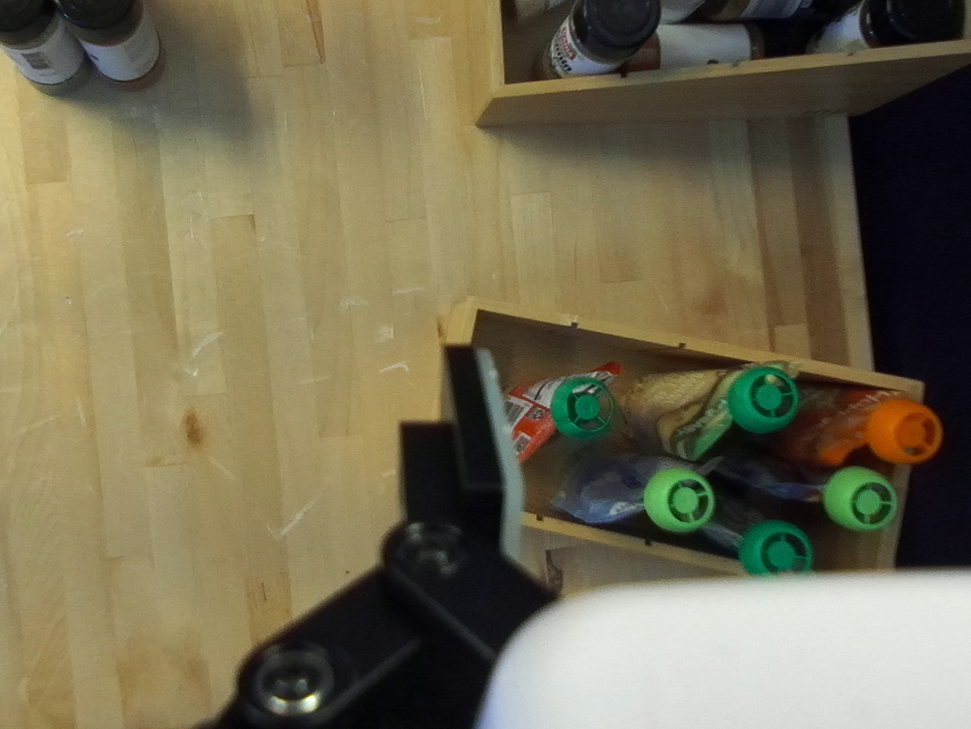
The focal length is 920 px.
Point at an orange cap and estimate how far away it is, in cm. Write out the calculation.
Location: (904, 427)
Edges: (893, 462), (913, 402)
Size in pixels = √((913 − 893)² + (462 − 402)²) = 63 px
Real size ≈ 3.1 cm
Depth = focal length × real size / size in pixels = 920 × 3.1 / 63 = 45.3 cm
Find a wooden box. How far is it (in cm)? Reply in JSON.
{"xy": [845, 79], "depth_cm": 54.1}
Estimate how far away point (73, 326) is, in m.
0.584
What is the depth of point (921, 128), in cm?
76.5
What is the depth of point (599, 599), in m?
0.093
